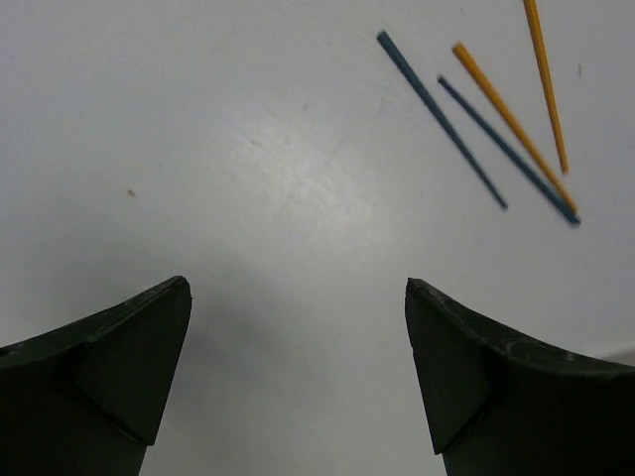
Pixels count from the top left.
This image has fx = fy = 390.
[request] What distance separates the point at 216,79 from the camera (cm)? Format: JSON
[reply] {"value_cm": 30.5}
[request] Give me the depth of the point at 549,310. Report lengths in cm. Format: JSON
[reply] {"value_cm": 35.7}
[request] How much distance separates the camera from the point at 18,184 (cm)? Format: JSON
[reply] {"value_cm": 28.5}
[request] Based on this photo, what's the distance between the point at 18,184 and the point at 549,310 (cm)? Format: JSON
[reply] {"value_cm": 45.5}
